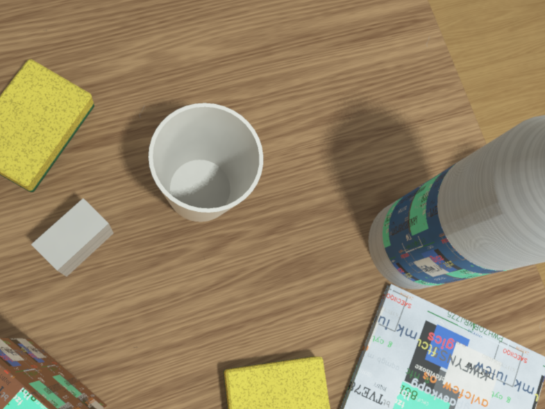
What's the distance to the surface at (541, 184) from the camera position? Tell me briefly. Approximately 33.3 cm.
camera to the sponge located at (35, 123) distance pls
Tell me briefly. I'd say 52.5 cm.
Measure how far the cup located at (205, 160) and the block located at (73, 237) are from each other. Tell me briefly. Best guess: 14.4 cm.
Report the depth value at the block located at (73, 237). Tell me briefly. Close to 48.9 cm.
